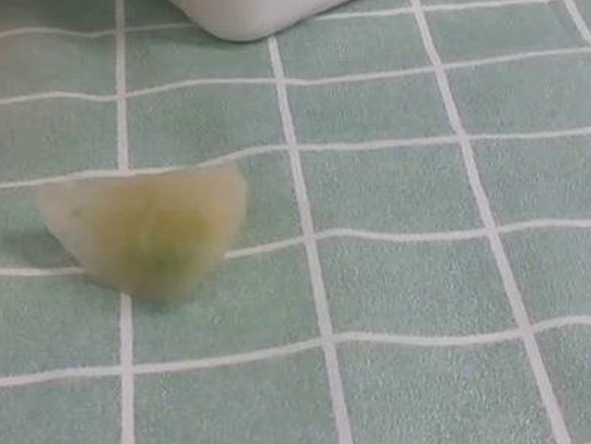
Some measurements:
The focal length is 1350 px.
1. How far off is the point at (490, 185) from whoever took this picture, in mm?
367 millimeters.
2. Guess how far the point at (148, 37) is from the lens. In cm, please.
43.3 centimeters.
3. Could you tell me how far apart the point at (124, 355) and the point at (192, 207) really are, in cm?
5.3 centimeters.
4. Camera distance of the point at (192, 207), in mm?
356 millimeters.
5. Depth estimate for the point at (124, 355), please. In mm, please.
319 millimeters.
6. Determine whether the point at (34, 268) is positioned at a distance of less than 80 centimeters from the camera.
Yes.
